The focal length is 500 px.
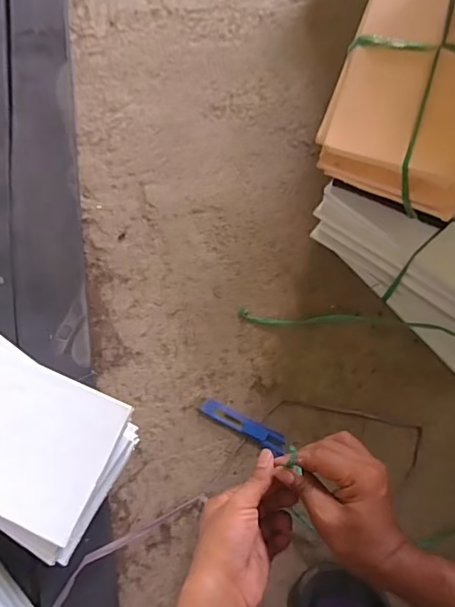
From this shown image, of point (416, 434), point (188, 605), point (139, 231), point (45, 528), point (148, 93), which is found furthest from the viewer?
point (148, 93)

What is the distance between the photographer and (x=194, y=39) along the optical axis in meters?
0.884

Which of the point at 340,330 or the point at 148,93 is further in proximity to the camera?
the point at 148,93

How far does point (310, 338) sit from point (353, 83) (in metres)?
0.329

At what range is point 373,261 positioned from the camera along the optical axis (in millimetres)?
682

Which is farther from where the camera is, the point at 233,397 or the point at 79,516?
the point at 233,397

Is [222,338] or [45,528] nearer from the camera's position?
[45,528]

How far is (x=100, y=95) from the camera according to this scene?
33.41 inches

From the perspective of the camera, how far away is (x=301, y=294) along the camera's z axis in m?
0.727

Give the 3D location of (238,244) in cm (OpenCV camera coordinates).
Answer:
(1.6, -8.7, 75.8)

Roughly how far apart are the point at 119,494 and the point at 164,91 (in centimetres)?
63.8

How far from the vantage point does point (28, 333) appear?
27.49 inches

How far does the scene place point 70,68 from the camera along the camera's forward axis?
0.862 m

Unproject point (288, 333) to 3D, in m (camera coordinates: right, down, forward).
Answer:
(0.088, 0.045, 0.713)

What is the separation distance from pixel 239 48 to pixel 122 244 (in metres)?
0.404

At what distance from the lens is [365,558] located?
0.398 m

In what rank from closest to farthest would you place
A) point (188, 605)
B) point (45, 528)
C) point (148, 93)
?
point (188, 605) < point (45, 528) < point (148, 93)

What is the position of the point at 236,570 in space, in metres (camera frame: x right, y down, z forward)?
(0.007, 0.219, 0.391)

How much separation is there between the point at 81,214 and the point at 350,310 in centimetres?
43.2

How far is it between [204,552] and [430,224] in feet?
1.534

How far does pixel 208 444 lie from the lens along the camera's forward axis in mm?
661

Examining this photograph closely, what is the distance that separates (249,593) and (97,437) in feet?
0.723

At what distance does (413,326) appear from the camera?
70.7 cm
